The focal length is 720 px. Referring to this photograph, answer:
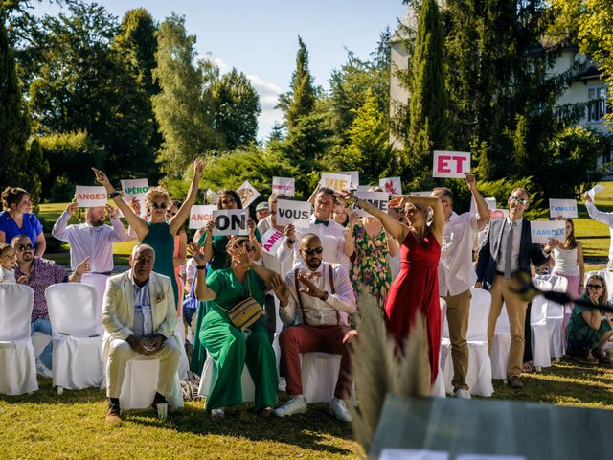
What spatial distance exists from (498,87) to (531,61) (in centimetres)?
166

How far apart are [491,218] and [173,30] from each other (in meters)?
51.6

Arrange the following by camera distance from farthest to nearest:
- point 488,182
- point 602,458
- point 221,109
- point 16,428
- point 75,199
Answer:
point 221,109, point 488,182, point 75,199, point 16,428, point 602,458

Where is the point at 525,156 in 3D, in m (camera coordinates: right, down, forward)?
(8.23, -2.75, 27.23)

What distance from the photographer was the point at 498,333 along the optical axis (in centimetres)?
898

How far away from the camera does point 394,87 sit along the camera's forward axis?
3894cm

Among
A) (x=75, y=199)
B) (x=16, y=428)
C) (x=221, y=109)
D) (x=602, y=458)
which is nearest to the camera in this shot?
(x=602, y=458)

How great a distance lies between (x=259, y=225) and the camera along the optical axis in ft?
31.3

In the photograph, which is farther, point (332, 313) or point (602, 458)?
point (332, 313)

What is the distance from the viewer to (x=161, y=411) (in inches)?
268

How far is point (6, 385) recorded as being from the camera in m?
7.58

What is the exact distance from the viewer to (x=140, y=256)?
6.85 m

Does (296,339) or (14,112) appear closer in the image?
(296,339)

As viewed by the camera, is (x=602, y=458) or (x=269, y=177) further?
(x=269, y=177)

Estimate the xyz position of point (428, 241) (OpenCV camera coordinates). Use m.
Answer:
(1.04, 0.10, 6.19)

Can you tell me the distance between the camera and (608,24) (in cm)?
3098

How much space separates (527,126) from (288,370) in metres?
22.5

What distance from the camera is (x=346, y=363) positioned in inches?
277

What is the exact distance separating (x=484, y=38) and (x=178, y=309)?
900 inches

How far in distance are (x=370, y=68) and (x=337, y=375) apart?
5992 centimetres

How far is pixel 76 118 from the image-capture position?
5097 cm

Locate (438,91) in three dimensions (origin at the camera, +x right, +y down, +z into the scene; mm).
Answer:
(4666, -4904, 25672)

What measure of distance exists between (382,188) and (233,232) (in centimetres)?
308
